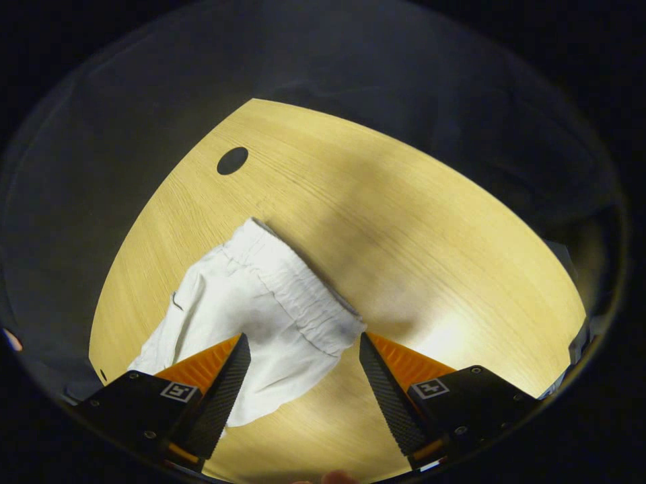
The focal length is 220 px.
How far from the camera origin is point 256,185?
0.241 m

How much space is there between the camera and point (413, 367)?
0.088 meters

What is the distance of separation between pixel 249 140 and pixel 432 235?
0.283 metres

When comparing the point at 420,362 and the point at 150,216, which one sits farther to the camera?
the point at 150,216

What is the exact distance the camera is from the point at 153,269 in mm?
249

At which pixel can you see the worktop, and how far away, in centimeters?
[406,221], 18.4 centimeters

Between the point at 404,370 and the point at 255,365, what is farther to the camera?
the point at 255,365

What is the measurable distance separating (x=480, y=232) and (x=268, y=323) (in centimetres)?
21.6

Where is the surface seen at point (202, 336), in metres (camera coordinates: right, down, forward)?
(-0.124, 0.114, 0.181)

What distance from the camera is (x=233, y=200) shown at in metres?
0.243

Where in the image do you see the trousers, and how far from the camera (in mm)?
[231,316], 182 mm

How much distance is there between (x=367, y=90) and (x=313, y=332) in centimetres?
50.6

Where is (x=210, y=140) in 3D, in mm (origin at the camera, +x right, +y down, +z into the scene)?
(-194, -211, 307)

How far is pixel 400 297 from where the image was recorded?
0.165 metres

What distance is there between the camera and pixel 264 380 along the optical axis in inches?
6.10

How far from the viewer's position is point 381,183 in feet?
0.664

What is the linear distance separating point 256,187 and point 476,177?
64.6 cm

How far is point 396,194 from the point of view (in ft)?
0.639

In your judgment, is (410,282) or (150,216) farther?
(150,216)
